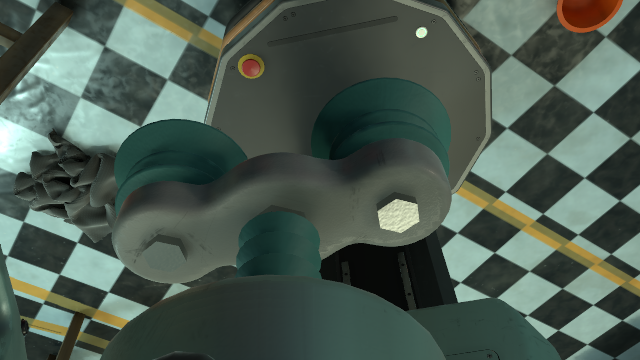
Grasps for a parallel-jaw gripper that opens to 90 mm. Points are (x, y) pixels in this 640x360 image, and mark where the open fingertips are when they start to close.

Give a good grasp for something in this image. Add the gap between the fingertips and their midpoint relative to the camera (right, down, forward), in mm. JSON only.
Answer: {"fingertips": [[235, 69], [266, 64]], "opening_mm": 57, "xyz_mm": [-123, -202, 1000]}

